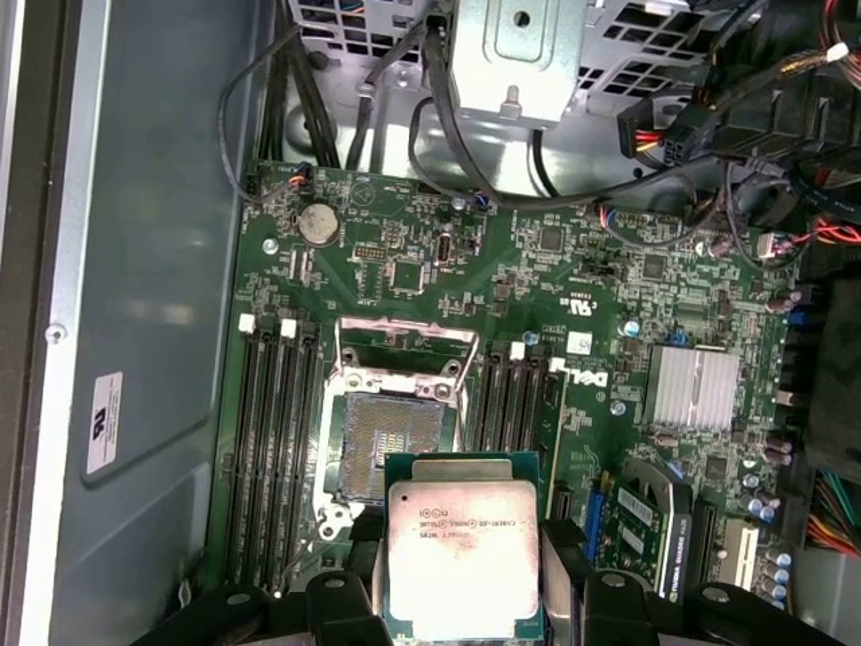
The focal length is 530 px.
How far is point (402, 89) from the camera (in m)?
0.291
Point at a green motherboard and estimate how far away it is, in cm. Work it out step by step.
Location: (542, 316)
Edge pixels: (225, 373), (769, 429)
Apparent span = sqrt((769 - 225)**2 + (429 - 373)**2) = 547 px
True span ~ 29.9 cm
Depth = focal length * true span / apparent span = 530 * 29.9 / 547 = 29.0 cm
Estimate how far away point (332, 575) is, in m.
0.108
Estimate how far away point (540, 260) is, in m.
0.285
